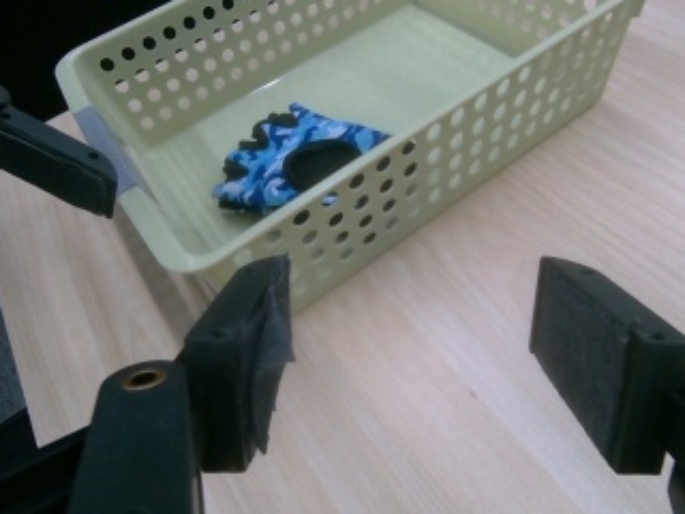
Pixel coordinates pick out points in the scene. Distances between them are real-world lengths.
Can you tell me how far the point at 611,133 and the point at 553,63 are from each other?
3.29 inches

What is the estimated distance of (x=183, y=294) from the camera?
280mm

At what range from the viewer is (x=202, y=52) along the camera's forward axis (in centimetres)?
33.6

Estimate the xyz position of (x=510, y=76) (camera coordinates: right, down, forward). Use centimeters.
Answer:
(8.0, -8.6, 21.5)

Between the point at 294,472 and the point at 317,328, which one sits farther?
the point at 317,328

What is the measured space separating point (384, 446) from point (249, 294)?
0.16 metres

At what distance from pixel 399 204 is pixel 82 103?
18.9cm

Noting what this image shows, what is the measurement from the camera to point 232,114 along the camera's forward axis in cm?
36.4

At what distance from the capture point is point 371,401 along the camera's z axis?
0.23 m

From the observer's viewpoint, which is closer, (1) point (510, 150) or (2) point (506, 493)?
(2) point (506, 493)

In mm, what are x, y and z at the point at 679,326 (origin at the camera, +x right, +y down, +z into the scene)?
(162, 33, 213)

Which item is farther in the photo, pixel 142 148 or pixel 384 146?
pixel 142 148

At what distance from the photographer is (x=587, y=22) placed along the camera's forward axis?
0.728 feet

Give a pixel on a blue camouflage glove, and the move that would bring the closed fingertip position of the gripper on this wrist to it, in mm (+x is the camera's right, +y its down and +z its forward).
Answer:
(287,161), offset (-47, -63, 167)

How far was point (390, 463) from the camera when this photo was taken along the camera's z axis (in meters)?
0.21

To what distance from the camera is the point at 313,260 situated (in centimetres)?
23.1

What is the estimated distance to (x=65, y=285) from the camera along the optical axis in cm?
30.2

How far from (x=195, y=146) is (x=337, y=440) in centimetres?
23.8
